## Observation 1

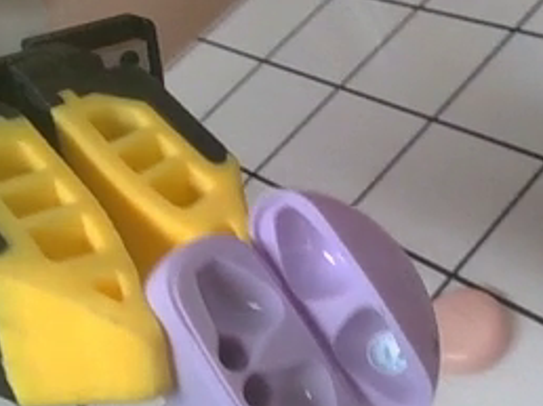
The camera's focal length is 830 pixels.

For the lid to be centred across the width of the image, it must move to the left.
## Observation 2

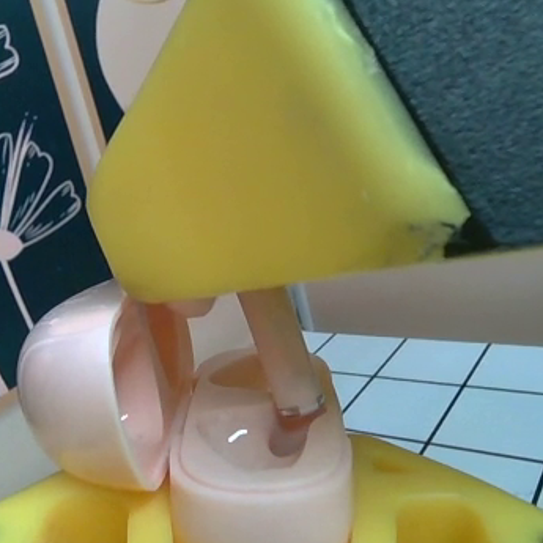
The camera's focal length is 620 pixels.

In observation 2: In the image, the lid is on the left.
